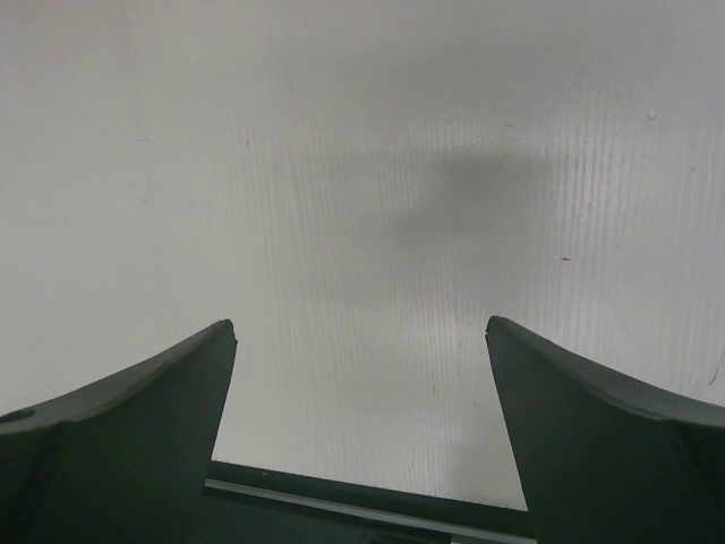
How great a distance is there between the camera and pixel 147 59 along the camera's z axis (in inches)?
12.18

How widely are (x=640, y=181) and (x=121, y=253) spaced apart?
1.243 feet

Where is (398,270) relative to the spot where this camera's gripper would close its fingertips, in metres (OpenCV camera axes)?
(0.024, -0.024, 0.147)

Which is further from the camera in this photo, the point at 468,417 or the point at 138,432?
the point at 468,417

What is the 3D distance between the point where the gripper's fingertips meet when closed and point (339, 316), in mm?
169

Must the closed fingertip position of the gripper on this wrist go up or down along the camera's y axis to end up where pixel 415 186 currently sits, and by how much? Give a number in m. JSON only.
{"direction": "up", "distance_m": 0.077}

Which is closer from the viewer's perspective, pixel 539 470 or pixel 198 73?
pixel 539 470

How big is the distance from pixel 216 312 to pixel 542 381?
0.956 ft

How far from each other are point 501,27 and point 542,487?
0.787ft

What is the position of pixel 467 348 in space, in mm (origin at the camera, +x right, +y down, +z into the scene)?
(70, 47, 297)

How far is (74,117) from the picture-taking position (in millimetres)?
339

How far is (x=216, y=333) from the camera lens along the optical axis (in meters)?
0.130

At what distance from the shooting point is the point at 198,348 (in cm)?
11.7

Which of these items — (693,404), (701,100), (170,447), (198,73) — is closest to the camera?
(693,404)

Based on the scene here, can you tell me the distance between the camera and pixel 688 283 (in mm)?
251

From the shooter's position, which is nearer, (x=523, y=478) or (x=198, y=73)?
(x=523, y=478)

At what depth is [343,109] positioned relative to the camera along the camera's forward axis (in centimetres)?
27.9

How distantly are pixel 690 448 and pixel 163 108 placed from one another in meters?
0.354

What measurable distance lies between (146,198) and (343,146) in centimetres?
16.8

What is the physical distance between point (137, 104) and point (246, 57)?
0.098 m

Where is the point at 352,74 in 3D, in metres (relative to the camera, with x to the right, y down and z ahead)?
(-0.008, -0.129, 0.272)

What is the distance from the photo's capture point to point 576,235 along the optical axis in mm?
261

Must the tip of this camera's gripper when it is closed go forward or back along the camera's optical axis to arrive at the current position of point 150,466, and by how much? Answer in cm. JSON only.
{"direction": "back", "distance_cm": 6.0}

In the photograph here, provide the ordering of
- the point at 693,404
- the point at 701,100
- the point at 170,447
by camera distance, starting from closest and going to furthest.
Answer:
the point at 693,404 → the point at 170,447 → the point at 701,100

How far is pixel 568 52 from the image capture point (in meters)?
0.237

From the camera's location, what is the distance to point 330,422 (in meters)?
0.343

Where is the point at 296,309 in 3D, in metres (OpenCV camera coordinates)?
(-0.052, 0.023, 0.326)
